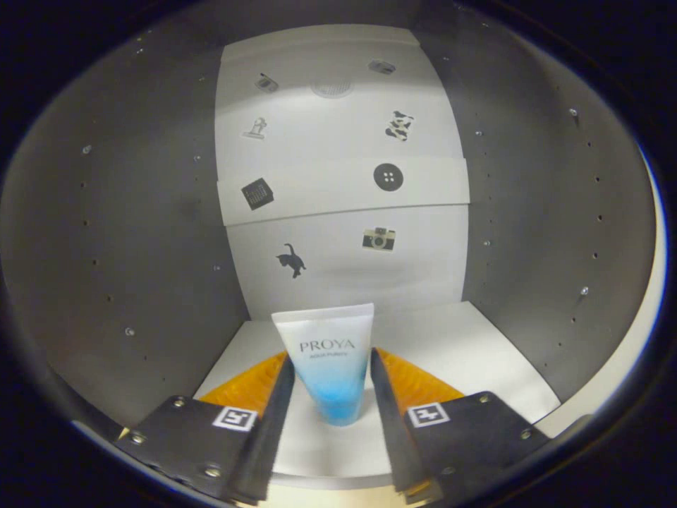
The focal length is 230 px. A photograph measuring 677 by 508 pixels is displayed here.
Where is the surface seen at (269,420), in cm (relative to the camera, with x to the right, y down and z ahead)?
(-2.8, 7.6, 6.6)

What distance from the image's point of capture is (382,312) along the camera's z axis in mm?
344

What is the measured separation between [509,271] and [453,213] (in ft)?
0.438

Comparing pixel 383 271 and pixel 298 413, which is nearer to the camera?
pixel 298 413

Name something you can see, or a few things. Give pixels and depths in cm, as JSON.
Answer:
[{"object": "white tube", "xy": [329, 357], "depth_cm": 11.1}, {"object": "white cabinet floor", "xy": [470, 345], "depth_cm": 23.1}]

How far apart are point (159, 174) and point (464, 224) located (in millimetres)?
403

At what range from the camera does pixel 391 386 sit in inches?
3.65

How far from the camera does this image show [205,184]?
0.262 m

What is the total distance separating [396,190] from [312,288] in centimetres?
20.5

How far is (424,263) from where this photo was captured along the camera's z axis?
0.333 metres

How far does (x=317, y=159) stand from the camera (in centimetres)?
29.4

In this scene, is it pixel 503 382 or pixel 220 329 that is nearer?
pixel 503 382

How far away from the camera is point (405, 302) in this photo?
1.142 ft

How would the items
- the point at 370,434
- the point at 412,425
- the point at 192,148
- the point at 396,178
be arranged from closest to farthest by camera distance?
the point at 412,425, the point at 370,434, the point at 192,148, the point at 396,178

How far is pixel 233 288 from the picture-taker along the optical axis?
0.315 metres

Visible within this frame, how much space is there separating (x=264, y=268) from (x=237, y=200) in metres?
0.122

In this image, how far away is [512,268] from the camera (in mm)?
217

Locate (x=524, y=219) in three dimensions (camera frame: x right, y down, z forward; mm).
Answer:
(199, -46, 186)
